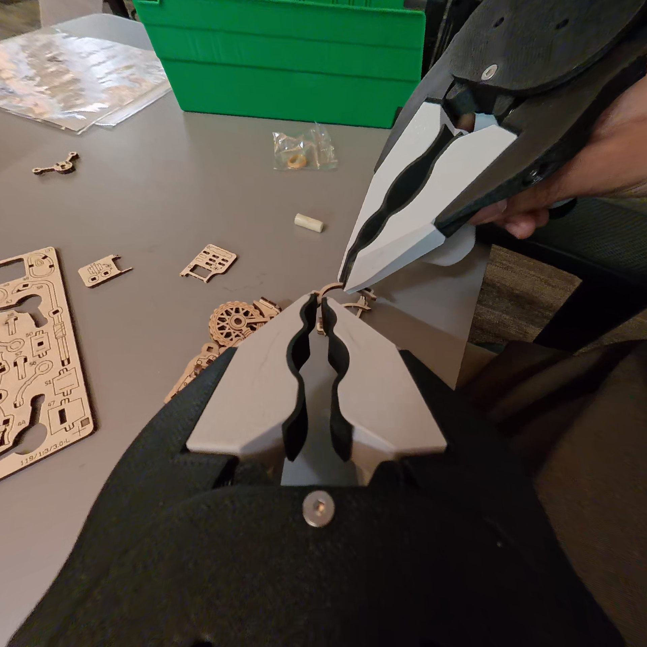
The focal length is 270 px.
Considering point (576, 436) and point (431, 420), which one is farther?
point (576, 436)

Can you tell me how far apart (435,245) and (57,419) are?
0.23 metres

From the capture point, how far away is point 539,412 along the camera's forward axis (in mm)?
179

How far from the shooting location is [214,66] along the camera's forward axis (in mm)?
295

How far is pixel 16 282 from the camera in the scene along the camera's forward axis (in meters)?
0.20

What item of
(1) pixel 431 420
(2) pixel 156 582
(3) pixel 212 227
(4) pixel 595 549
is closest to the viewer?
(2) pixel 156 582

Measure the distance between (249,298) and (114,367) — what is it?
0.10 metres

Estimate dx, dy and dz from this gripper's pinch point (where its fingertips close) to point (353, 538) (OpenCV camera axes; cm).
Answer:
(0.5, 5.1, -10.6)

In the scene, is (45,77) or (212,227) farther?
(45,77)

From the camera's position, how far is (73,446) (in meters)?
0.15

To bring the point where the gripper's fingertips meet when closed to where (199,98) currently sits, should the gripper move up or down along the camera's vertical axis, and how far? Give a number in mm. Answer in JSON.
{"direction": "up", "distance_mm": 255}

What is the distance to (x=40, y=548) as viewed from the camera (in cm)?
13.0

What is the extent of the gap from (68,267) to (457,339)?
0.30 meters

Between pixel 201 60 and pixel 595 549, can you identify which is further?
pixel 201 60

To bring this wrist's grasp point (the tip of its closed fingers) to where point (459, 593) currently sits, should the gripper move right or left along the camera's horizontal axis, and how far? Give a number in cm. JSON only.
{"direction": "right", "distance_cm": 2.0}

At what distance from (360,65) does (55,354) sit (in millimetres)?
378

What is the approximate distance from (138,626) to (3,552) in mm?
169

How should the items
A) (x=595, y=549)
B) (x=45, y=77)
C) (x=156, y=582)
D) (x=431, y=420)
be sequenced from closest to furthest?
(x=156, y=582), (x=431, y=420), (x=595, y=549), (x=45, y=77)

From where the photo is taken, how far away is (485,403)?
0.684 ft

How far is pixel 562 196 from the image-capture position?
12.6cm

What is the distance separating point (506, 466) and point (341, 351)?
0.188 ft

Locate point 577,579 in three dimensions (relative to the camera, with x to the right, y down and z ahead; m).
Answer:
(0.042, 0.043, 0.045)

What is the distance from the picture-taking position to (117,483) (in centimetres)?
5.7

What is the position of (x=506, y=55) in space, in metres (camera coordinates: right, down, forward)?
(0.073, -0.106, 0.108)

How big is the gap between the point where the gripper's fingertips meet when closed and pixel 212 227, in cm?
15.2

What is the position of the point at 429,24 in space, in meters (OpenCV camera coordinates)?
(0.450, -1.275, 1.157)

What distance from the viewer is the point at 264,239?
9.44 inches
